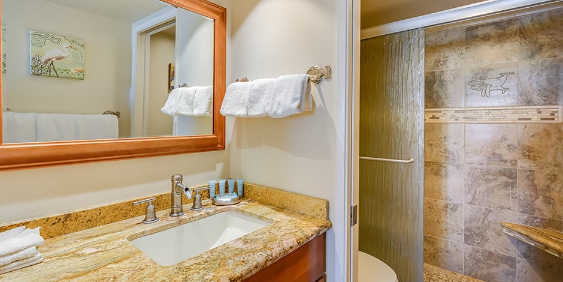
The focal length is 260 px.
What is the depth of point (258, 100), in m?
1.187
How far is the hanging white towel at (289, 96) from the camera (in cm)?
109.0
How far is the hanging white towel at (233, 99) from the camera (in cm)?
125.9
